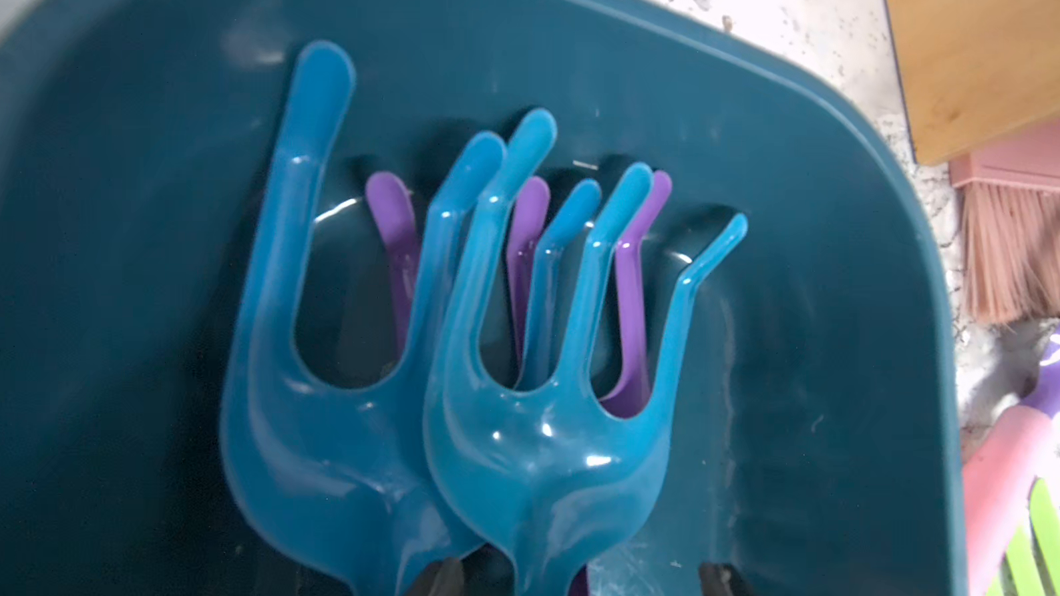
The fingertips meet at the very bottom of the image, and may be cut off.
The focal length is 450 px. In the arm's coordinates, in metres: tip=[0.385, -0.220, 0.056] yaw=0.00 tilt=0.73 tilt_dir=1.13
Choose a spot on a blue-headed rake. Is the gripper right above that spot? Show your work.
Blue-headed rake: at (554, 448)
Going straight down, the gripper lands at: (533, 542)
Error right in the picture ≈ -0.004 m
Error up in the picture ≈ 0.026 m
Picture right, in the arm's axes = (cos(yaw), sin(yaw)) = (cos(0.00), sin(0.00)) = (1.000, 0.000)
Picture up, in the arm's axes = (-sin(yaw), cos(yaw)) = (0.000, 1.000)
Move = error right × picture right + error up × picture up = -0.004 × (1.000, 0.000) + 0.026 × (0.000, 1.000) = (-0.004, 0.026) m
Target = tip + move = (0.385, -0.220) + (-0.004, 0.026) = (0.381, -0.194) m
Distance to move = √((-0.004)² + 0.026²) = 0.026 m
Lined up (within 0.02 m)? 0.026 ≥ 0.02, so no
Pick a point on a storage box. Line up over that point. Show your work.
Storage box: at (831, 268)
Going straight down, the gripper lands at: (533, 542)
Error right in the picture ≈ 0.068 m
Error up in the picture ≈ 0.069 m
Picture right, in the arm's axes = (cos(yaw), sin(yaw)) = (cos(0.00), sin(0.00)) = (1.000, 0.000)
Picture up, in the arm's axes = (-sin(yaw), cos(yaw)) = (0.000, 1.000)
Move = error right × picture right + error up × picture up = 0.068 × (1.000, 0.000) + 0.069 × (0.000, 1.000) = (0.068, 0.069) m
Target = tip + move = (0.385, -0.220) + (0.068, 0.069) = (0.453, -0.151) m
Distance to move = √(0.068² + 0.069²) = 0.097 m
Lined up already (within 0.02 m)? 0.097 ≥ 0.02, so no
